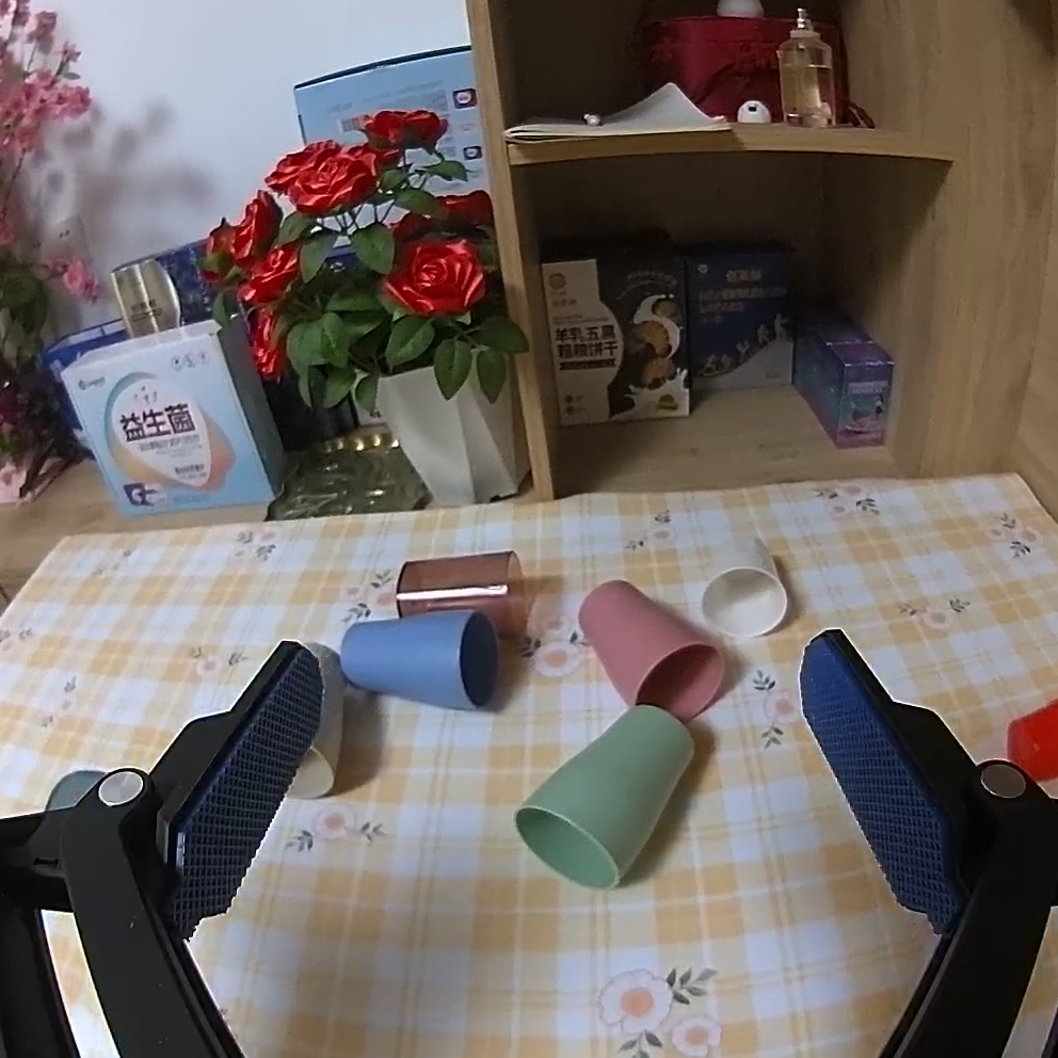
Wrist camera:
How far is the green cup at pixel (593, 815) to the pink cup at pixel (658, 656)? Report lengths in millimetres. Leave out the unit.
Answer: 120
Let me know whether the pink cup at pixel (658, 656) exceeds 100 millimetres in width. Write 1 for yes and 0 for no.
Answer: 0
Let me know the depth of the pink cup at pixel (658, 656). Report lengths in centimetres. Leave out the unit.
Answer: 40.6
